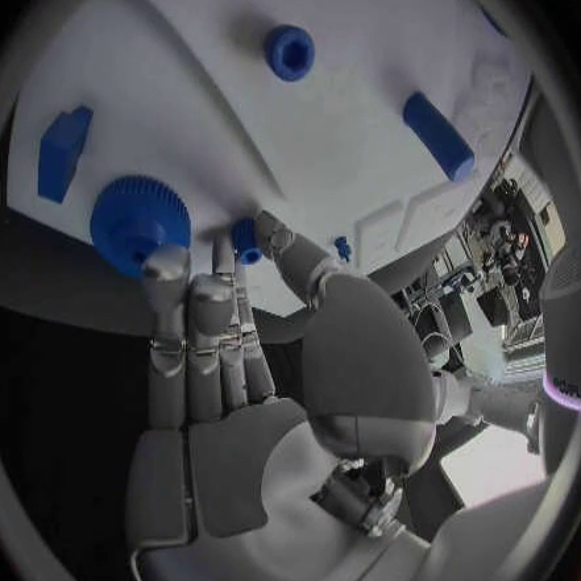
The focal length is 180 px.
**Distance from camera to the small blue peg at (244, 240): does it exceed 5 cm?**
yep

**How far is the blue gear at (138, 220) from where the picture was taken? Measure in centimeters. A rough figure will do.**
Approximately 6 cm.

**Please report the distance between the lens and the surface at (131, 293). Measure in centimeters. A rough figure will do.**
The surface at (131, 293) sits about 13 cm away.

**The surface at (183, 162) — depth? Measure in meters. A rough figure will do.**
The surface at (183, 162) sits about 0.07 m away.

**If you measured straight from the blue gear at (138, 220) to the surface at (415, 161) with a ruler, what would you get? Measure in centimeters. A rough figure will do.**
My estimate is 18 cm.

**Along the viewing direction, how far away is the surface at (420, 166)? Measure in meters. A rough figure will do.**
About 0.11 m from the camera.

